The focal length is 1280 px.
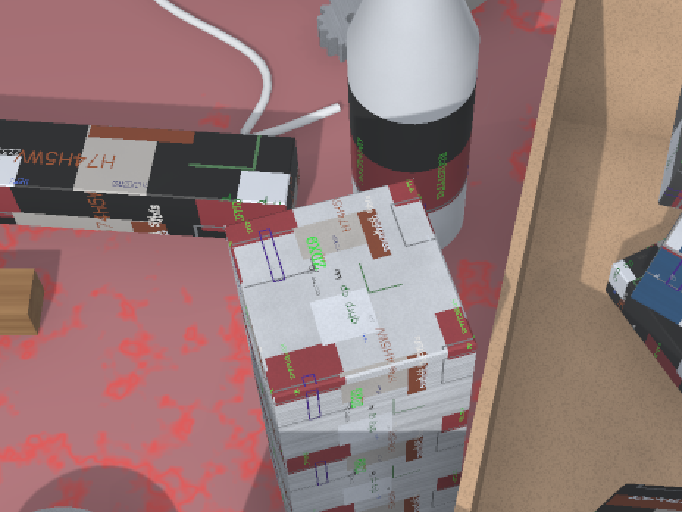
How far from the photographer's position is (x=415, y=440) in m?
0.472

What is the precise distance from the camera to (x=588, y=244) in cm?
67.8

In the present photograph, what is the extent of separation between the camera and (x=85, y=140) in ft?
2.235

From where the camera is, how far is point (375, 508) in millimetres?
519

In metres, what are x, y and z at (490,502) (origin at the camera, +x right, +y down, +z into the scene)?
(0.071, 0.117, 0.603)

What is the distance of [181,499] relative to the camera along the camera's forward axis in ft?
2.009

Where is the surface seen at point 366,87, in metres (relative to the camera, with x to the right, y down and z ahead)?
(0.012, -0.075, 0.575)

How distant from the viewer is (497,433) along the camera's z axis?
62.2 centimetres

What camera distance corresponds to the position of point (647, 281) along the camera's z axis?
574mm

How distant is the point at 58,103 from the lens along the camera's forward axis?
74.4 cm

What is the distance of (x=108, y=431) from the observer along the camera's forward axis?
633mm
